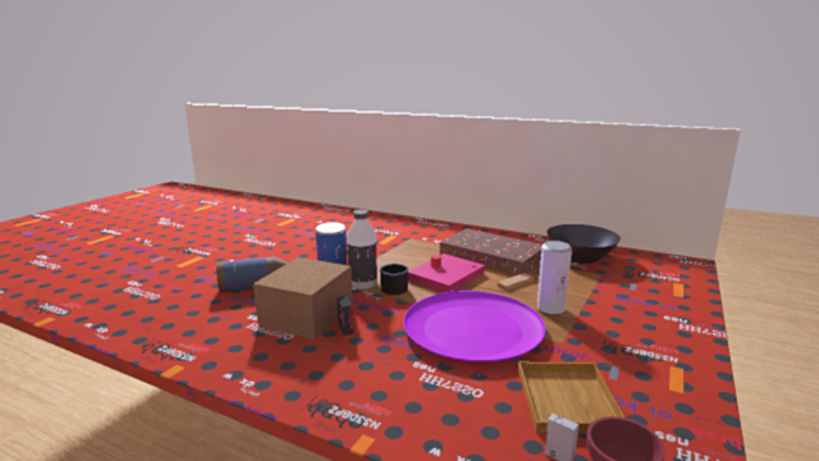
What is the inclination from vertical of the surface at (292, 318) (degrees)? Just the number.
0

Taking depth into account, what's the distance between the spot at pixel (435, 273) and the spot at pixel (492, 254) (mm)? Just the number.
155

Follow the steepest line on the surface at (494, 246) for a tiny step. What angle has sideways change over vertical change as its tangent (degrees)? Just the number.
90

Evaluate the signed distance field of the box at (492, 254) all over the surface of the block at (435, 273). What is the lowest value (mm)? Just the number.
30

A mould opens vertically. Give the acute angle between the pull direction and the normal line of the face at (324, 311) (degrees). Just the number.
90

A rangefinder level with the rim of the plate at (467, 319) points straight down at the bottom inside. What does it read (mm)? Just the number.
15

